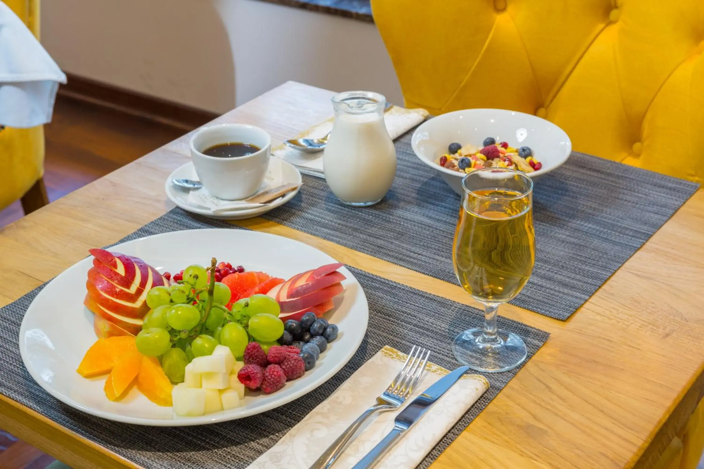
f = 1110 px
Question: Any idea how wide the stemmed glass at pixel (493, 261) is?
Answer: About 7.0 centimetres

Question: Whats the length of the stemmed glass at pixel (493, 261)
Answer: About 17.4 centimetres

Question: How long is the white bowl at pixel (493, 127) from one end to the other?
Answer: About 18.0 centimetres

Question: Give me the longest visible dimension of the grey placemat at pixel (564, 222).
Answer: About 42.7 centimetres

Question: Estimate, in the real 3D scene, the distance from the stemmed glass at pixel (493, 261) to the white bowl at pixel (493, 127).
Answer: About 38.2 centimetres

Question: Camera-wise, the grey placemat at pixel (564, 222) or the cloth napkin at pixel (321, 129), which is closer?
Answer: The grey placemat

